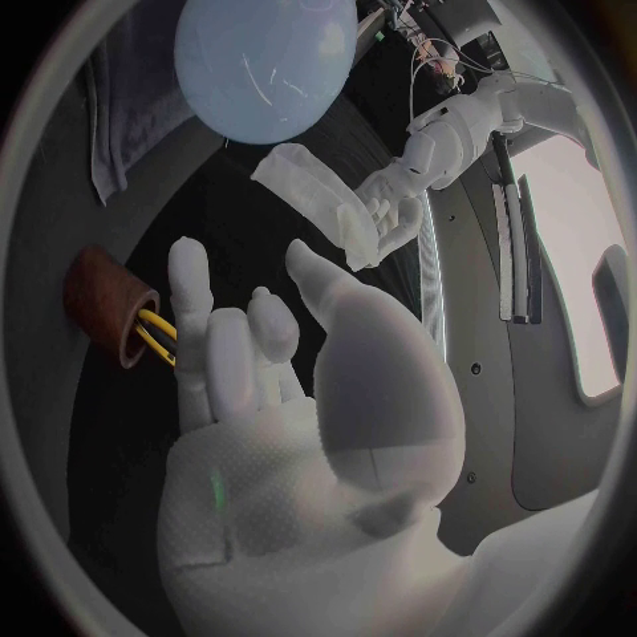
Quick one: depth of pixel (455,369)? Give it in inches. approximately 45.8 inches
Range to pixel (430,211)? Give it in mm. approximately 1876 millimeters
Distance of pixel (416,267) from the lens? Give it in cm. approximately 167.4 centimeters
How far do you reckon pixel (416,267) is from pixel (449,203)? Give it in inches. approximately 35.9 inches
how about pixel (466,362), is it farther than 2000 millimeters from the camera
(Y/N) N
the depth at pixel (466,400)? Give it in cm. approximately 101.0 centimeters
